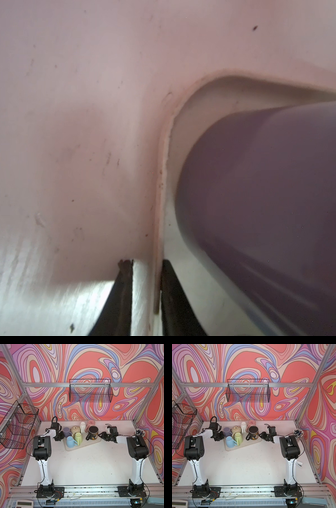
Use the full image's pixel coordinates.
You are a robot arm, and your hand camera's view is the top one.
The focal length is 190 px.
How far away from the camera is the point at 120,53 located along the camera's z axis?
7.6 cm

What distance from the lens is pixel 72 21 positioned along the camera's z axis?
6.7 centimetres

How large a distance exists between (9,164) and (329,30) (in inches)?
7.37

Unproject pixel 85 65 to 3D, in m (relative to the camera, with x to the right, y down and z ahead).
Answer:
(-0.034, -0.039, 0.071)

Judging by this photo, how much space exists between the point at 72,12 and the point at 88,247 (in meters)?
0.09

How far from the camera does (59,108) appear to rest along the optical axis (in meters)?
0.07

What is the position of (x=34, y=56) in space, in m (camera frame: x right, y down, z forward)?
(-0.050, -0.039, 0.064)

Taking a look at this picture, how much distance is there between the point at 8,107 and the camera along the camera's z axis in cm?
6.3

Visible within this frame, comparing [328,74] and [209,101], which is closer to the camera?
[209,101]

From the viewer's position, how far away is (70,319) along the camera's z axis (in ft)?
0.29

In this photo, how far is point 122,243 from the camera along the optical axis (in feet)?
0.30

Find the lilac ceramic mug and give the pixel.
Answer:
[297,203]

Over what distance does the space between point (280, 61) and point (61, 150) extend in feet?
0.41

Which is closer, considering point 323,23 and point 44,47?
point 44,47

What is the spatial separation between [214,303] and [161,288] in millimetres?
58

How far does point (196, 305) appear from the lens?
0.393 feet

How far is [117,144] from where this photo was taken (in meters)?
0.08
